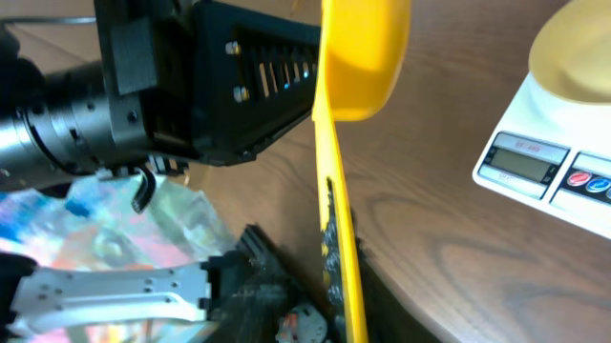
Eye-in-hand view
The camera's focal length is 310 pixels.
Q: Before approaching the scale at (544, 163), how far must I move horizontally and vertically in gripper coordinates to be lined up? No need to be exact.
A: Right 9 inches; down 2 inches
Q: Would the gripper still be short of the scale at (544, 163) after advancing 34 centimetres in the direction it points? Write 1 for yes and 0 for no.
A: 0
